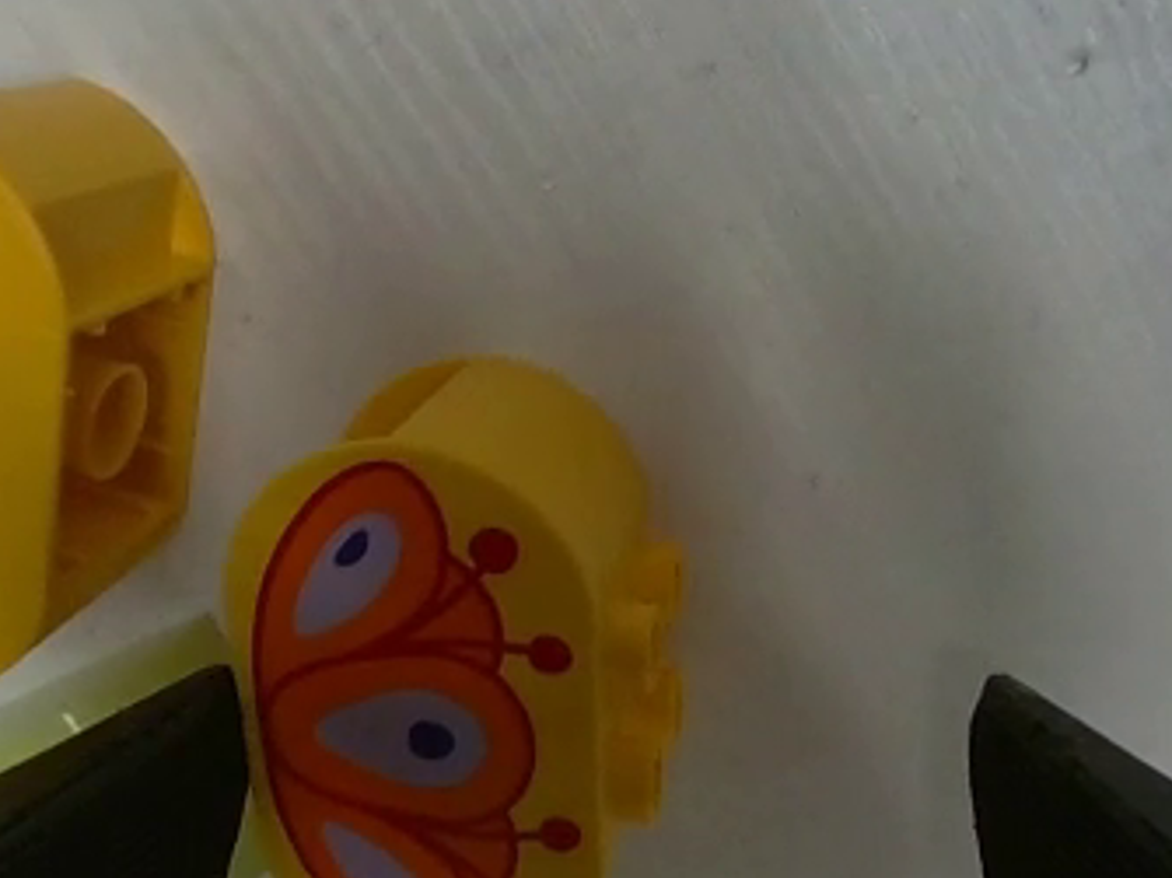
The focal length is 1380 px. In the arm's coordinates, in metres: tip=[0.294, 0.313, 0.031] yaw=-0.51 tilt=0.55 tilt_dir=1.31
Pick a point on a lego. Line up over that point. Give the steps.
Lego: pixel (36, 323)
Going straight down, the gripper lands at: (604, 708)
Gap right in the picture ≈ -0.052 m
Gap up in the picture ≈ 0.043 m
Picture right, in the arm's axes = (cos(yaw), sin(yaw)) = (cos(-0.51), sin(-0.51)) = (0.873, -0.488)
Picture up, in the arm's axes = (-sin(yaw), cos(yaw)) = (0.488, 0.873)
Move = gap right × picture right + gap up × picture up = -0.052 × (0.873, -0.488) + 0.043 × (0.488, 0.873) = (-0.024, 0.063) m
New position = tip + move = (0.294, 0.313) + (-0.024, 0.063) = (0.270, 0.376) m
Length of the move = √((-0.024)² + 0.063²) = 0.067 m
Lined up before moving (within 0.02 m)? 0.067 ≥ 0.02, so no
